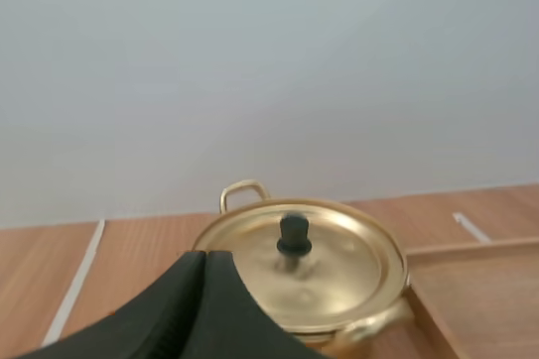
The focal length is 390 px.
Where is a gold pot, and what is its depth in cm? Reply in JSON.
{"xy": [320, 266], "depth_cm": 29.1}
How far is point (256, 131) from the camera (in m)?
0.475
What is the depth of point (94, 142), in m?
0.464
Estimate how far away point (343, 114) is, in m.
0.475
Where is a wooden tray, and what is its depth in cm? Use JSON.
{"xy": [485, 300], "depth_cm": 33.5}
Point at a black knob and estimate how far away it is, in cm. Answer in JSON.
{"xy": [294, 244], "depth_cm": 29.9}
